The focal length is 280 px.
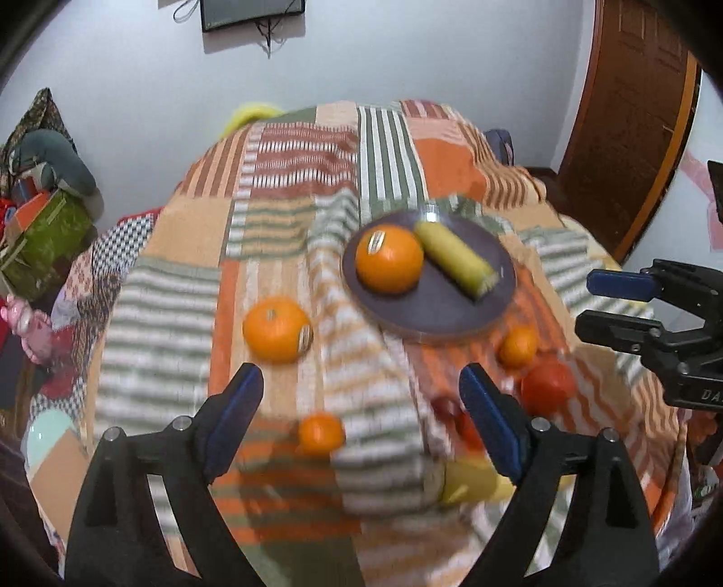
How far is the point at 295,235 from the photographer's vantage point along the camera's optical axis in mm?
343

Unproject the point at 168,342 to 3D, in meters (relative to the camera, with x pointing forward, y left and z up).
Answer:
(0.217, 0.187, -0.049)

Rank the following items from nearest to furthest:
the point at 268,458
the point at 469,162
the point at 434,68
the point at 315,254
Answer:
the point at 268,458 → the point at 315,254 → the point at 469,162 → the point at 434,68

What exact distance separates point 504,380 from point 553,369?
4.9 centimetres

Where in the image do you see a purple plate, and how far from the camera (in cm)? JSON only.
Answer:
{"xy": [452, 312], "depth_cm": 26.2}

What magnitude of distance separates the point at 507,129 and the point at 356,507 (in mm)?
1949

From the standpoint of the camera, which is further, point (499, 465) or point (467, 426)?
point (467, 426)

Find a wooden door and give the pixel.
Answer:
(633, 113)

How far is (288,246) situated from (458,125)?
486 millimetres

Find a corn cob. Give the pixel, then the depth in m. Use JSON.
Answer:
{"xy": [455, 258], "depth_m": 0.274}

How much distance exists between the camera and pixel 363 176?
41.6 centimetres

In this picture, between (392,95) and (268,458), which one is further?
(392,95)

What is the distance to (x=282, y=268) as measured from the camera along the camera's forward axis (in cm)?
31.8

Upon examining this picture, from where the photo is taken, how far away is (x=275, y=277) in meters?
0.31

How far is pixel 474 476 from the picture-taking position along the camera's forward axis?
13.5 cm

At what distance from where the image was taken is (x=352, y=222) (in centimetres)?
34.5

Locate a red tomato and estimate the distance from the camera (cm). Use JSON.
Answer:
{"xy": [548, 386], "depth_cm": 16.7}

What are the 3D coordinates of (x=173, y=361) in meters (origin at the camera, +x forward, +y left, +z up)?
(0.211, 0.177, -0.066)

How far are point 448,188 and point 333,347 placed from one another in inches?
12.15

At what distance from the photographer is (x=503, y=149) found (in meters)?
1.20

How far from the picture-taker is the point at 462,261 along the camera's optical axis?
0.884 ft

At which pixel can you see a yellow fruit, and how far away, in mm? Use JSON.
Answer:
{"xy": [470, 483], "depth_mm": 133}
